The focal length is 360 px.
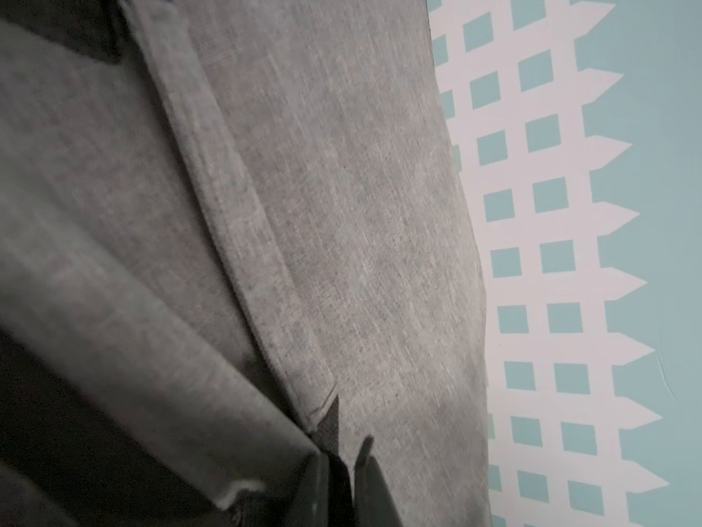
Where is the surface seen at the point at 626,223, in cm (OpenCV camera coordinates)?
(26.2, -3.5, 35.2)

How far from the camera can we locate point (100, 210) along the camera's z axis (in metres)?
0.06

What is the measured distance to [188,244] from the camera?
0.254 ft

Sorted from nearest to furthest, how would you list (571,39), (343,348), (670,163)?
(343,348) < (670,163) < (571,39)

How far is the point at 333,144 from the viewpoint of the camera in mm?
128

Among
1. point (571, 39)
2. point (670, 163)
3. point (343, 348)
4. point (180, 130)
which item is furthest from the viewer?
point (571, 39)

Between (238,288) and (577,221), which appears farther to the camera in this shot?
(577,221)

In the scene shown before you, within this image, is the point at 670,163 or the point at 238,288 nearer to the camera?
the point at 238,288

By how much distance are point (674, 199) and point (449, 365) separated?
29.3 cm

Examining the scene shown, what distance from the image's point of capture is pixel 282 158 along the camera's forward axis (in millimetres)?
104

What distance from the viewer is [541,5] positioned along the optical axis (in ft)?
1.25

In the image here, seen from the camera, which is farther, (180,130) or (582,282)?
(582,282)

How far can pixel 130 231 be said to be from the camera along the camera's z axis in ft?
0.22

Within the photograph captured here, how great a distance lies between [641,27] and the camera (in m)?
0.34

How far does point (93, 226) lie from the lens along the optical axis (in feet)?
0.21

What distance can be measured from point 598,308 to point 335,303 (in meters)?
0.35

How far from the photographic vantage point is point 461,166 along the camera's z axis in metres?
0.43

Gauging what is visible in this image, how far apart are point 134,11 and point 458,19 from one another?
450 mm

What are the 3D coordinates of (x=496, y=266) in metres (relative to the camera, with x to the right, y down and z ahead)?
(0.165, 0.004, 0.415)

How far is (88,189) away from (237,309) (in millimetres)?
40

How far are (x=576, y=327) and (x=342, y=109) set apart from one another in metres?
0.36

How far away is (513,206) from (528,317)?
0.12 meters

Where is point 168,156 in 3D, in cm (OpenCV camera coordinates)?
(-3.8, -2.1, 7.3)
